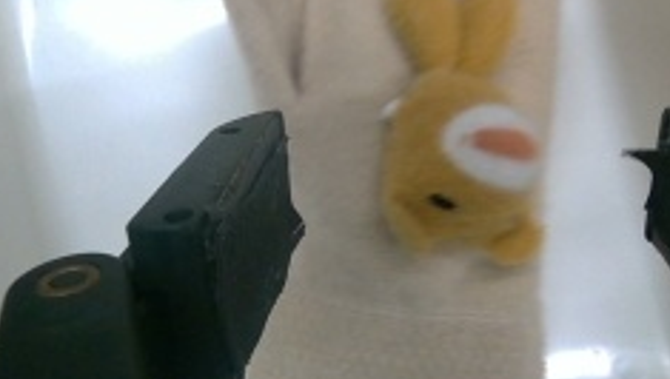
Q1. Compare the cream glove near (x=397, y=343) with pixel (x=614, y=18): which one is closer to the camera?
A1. the cream glove near (x=397, y=343)

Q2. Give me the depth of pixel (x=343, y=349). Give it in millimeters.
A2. 157 millimeters

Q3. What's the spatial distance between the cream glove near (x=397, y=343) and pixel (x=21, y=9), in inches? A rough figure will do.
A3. 6 inches

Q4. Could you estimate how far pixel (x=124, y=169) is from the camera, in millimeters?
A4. 201 millimeters

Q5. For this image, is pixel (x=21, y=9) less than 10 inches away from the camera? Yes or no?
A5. yes

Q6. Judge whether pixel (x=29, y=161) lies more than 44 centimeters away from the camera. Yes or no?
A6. no

